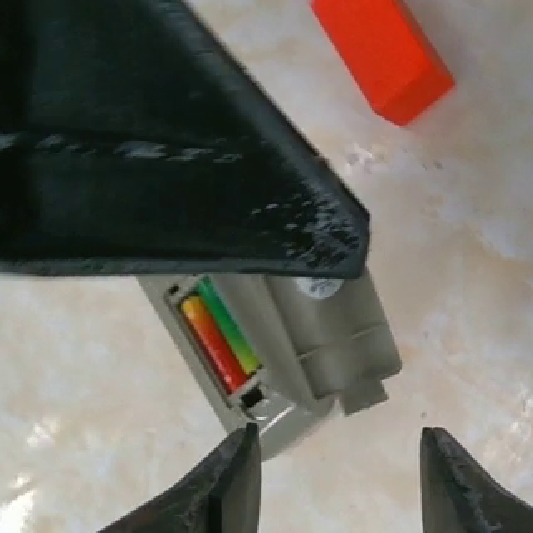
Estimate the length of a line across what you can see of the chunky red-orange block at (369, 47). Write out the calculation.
Real span ≈ 2.8 cm
Edge pixels: (344, 64), (415, 18)
Span in the image = sqrt((415 - 344)^2 + (64 - 18)^2) = 85 px
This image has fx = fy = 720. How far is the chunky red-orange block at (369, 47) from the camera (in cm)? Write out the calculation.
Depth = focal length * real span / span in the image = 720 * 2.8 / 85 = 23.7 cm
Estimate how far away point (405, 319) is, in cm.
26.9
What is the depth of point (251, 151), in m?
0.141
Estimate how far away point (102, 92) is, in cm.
12.5
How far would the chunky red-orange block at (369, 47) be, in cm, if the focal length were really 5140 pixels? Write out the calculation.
Depth = focal length * real span / span in the image = 5140 * 2.8 / 85 = 169.3 cm
